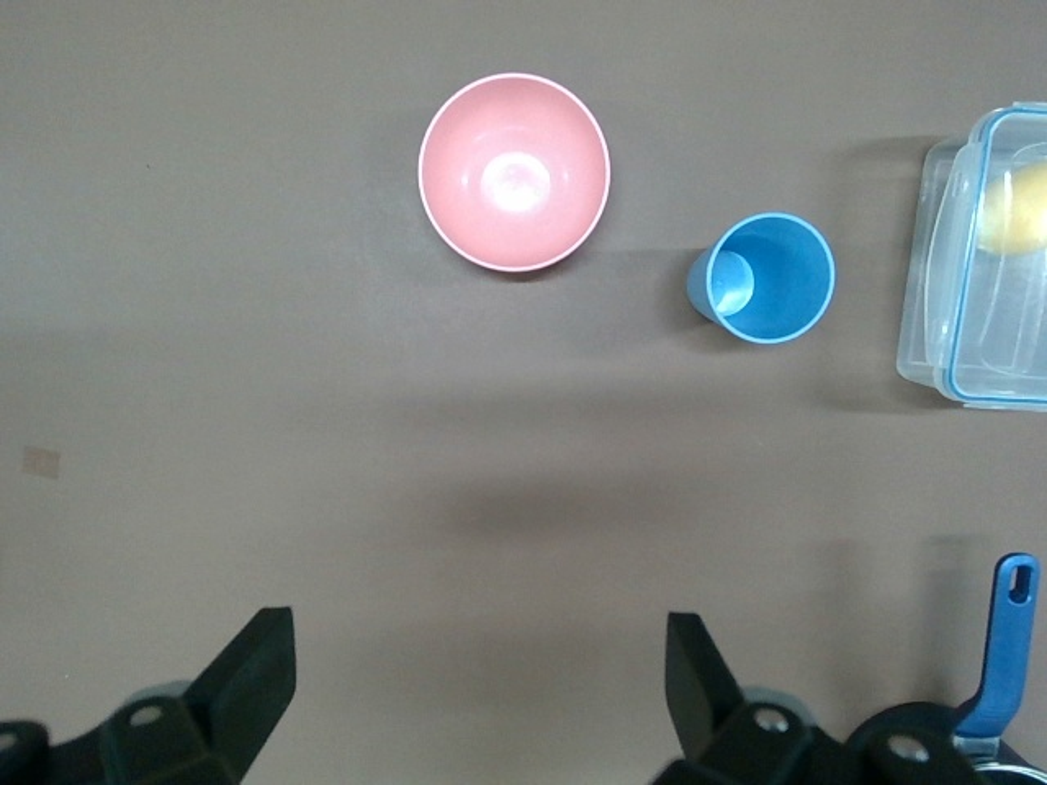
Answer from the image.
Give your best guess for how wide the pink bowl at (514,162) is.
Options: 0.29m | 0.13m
0.13m
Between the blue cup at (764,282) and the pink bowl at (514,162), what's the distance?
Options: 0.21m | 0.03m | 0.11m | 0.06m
0.21m
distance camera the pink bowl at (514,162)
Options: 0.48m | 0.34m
0.48m
